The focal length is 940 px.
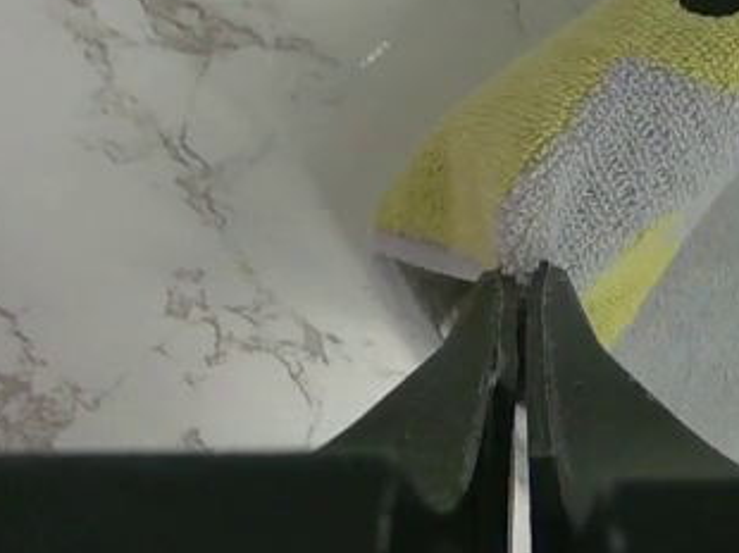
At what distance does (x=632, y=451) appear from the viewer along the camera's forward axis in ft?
0.27

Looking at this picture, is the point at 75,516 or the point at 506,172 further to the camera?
the point at 506,172

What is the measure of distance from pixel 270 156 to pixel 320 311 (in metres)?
0.04

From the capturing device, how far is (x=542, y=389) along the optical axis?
0.322ft

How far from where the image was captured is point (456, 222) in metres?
0.16

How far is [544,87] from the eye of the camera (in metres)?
0.15

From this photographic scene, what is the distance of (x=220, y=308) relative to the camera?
22.9cm

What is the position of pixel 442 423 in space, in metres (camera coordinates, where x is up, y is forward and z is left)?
(-0.014, 0.090, -0.007)

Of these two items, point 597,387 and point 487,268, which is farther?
point 487,268

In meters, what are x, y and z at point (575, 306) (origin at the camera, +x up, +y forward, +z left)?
(-0.004, 0.128, -0.028)

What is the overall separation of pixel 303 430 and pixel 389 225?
0.08m

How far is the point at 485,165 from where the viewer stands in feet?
0.49

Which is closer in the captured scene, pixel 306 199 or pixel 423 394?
pixel 423 394

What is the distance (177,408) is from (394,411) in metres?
0.14

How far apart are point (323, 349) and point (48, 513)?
0.656 feet

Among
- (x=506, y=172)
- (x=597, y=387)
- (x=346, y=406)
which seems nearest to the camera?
(x=597, y=387)

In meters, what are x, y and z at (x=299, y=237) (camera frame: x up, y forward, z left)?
(0.010, 0.231, 0.016)

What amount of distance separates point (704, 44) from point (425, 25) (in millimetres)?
100

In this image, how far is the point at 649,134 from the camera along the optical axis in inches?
5.66

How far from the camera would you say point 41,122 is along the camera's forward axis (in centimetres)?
21.3

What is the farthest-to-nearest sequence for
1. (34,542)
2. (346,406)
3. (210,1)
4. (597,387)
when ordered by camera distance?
(346,406) → (210,1) → (597,387) → (34,542)

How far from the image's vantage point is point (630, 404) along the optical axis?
93 mm

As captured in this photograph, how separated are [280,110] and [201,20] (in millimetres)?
27
